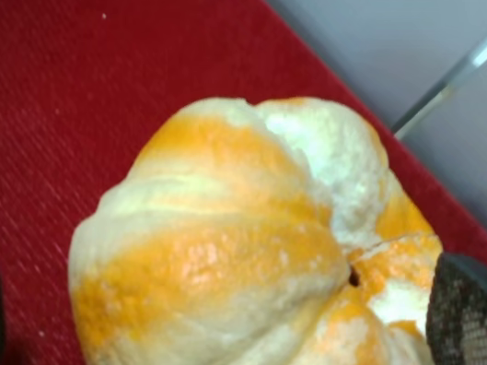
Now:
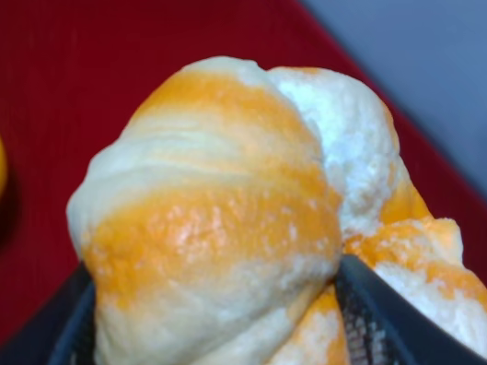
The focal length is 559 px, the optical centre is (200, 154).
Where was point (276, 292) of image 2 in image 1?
moved
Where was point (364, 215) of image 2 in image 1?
moved
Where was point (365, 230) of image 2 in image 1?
moved
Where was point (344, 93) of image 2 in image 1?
moved
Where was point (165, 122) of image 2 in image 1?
moved
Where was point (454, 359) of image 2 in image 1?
on the gripper
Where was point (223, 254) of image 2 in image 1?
moved
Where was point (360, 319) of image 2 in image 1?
on the gripper
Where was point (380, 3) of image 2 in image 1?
out of view
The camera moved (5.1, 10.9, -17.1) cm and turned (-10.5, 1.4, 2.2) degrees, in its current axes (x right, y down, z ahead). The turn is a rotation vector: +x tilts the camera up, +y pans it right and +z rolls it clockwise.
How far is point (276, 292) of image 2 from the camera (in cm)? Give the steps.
In image 1: it moved, so can't triangulate
Depth by eye ≈ 8.5 cm
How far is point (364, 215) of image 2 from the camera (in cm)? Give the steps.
In image 1: it moved, so can't triangulate
Depth by eye ≈ 11.7 cm
